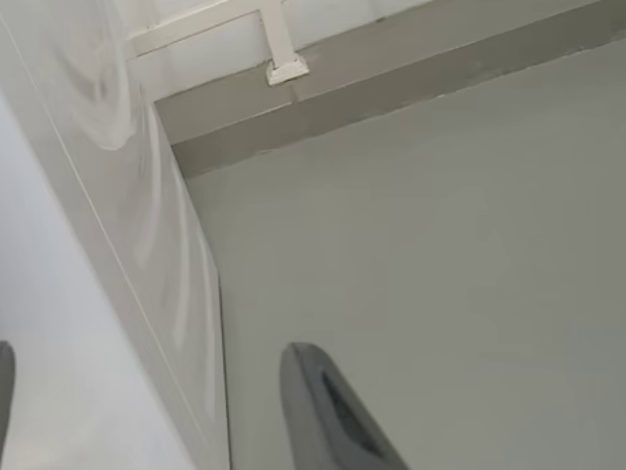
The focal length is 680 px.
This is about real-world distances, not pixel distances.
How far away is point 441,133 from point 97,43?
620 millimetres

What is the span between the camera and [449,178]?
97.9 centimetres

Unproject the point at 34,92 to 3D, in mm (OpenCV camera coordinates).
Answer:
(-170, -90, 396)

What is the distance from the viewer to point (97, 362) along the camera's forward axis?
0.46 meters

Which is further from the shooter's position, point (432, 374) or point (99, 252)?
point (432, 374)

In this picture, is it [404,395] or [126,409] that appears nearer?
[126,409]

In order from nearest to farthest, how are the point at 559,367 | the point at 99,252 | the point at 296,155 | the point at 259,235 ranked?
the point at 99,252, the point at 559,367, the point at 259,235, the point at 296,155

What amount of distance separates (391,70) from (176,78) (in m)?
0.40

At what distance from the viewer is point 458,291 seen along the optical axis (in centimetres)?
80.1

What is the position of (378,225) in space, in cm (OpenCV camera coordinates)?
(8.2, -1.1, 93.8)

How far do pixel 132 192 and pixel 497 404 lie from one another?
38.2cm

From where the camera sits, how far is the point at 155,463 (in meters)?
0.53

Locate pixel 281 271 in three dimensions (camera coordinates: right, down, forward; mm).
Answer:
(-41, 50, 905)

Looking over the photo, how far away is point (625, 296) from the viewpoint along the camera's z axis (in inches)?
29.20

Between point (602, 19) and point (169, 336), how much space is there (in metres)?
0.91

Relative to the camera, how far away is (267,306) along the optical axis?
853mm

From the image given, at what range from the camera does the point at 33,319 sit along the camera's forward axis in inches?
16.83

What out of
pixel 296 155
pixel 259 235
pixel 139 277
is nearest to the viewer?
pixel 139 277

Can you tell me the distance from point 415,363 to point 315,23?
0.81m

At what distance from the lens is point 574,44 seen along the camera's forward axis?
117.1 cm

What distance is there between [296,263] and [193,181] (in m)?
0.35

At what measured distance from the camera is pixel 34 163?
371 millimetres
